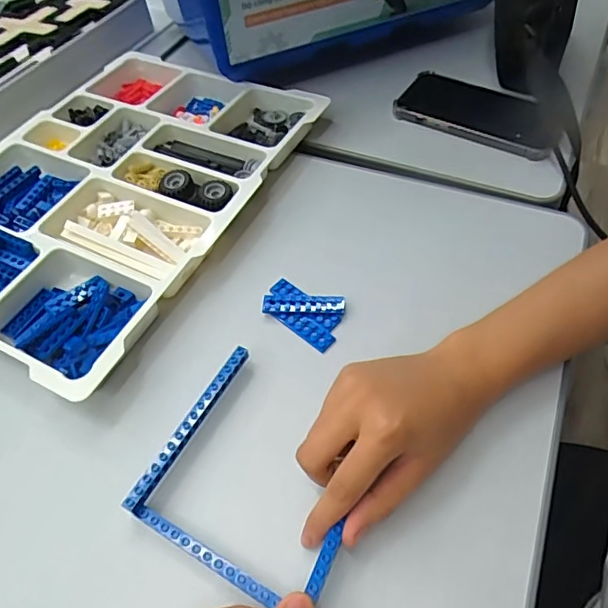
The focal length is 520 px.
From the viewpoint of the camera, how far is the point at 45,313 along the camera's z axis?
401 mm

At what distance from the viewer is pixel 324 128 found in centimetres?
55.6

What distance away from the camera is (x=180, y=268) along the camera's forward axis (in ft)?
1.368

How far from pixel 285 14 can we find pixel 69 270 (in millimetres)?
326

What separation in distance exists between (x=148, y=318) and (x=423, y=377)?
214 millimetres

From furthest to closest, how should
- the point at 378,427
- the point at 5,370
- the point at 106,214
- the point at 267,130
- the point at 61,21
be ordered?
the point at 61,21 > the point at 267,130 > the point at 106,214 > the point at 5,370 > the point at 378,427

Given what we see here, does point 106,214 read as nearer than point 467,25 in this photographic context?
Yes

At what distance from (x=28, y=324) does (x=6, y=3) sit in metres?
0.516

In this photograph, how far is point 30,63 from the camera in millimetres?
562

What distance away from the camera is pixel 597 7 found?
1.084 m

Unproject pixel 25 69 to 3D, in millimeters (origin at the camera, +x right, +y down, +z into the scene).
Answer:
(-299, -251, 559)

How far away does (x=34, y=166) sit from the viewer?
1.662 ft

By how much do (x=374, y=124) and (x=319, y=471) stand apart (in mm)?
402

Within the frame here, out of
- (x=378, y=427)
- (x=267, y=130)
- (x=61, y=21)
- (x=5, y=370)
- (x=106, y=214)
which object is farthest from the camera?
(x=61, y=21)

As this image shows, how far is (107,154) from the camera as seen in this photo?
0.506 metres

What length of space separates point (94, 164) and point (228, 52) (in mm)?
173

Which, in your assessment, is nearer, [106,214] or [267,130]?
[106,214]

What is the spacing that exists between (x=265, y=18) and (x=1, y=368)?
0.396 m

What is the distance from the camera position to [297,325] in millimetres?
400

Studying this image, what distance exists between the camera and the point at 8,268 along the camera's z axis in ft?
1.384

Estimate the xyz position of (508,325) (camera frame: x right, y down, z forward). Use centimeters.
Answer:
(13.8, 1.4, 35.3)

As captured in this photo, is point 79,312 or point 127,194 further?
point 127,194

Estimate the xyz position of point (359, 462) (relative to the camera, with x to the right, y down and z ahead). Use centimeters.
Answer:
(3.0, 8.7, 28.7)
